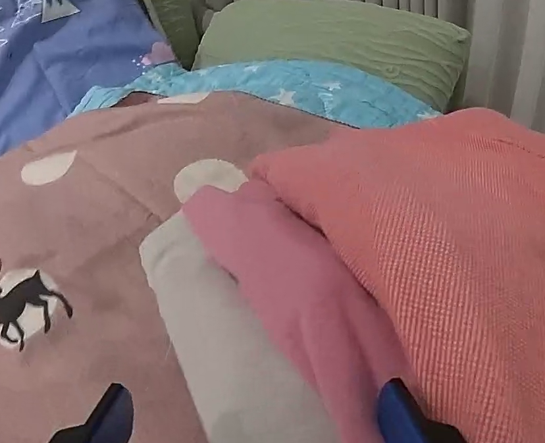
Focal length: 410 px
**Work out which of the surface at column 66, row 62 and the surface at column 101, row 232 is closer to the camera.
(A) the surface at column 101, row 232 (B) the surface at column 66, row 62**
(A) the surface at column 101, row 232

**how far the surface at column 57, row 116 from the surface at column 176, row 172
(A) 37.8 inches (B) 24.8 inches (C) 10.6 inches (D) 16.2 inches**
(D) 16.2 inches

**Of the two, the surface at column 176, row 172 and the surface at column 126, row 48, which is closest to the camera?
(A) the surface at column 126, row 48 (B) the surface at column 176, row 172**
(B) the surface at column 176, row 172

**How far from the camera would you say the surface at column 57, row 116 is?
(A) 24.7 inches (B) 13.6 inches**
(A) 24.7 inches

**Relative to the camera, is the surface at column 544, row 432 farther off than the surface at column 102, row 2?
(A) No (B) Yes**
(A) No

